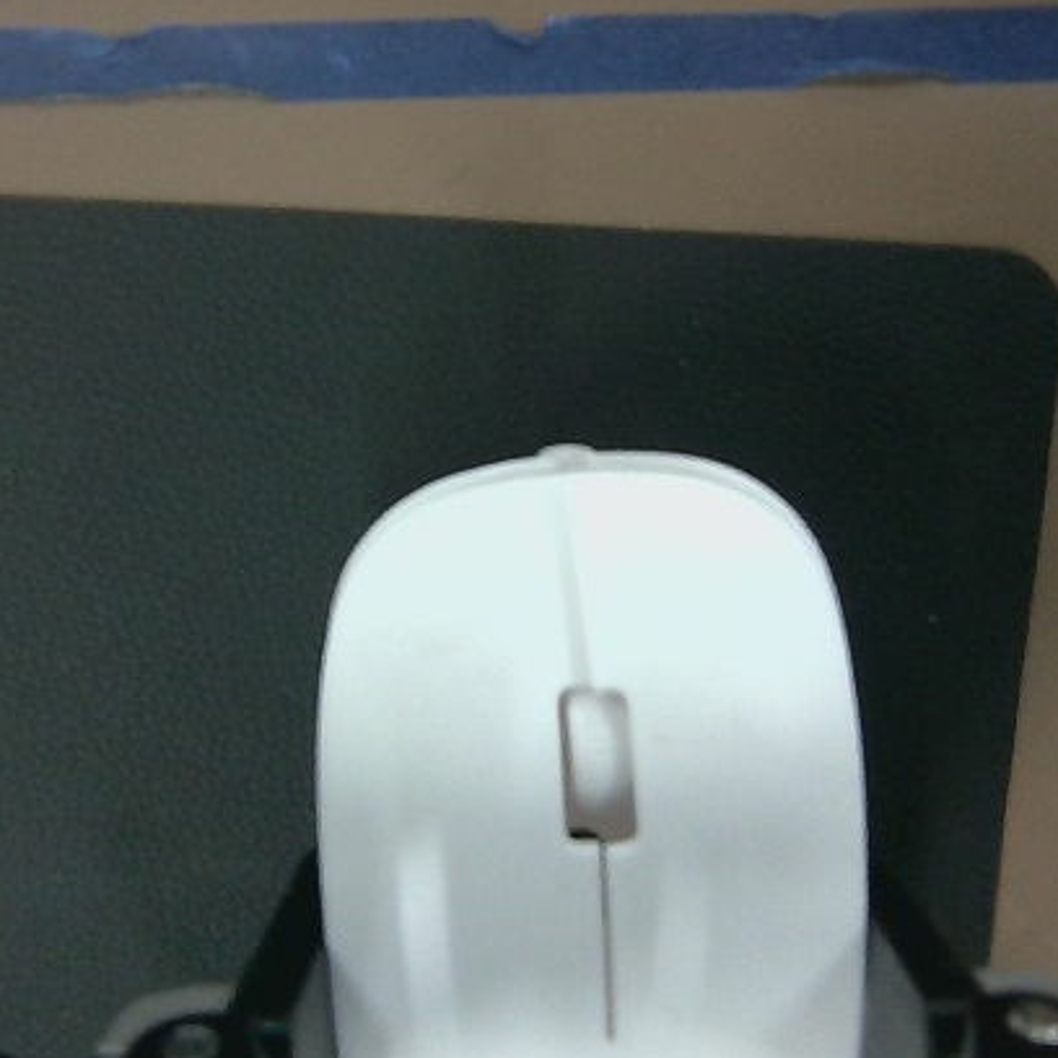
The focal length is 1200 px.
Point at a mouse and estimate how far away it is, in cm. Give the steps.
Pixel: (592, 812)
Edges: (317, 768), (862, 768)
Size in the image = 862 − 317 = 545 px
Actual size ≈ 5.8 cm
Depth = focal length × actual size / size in the image = 1200 × 5.8 / 545 = 12.8 cm
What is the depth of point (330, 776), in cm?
12.7
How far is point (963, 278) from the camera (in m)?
0.165
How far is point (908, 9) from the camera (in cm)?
16.0
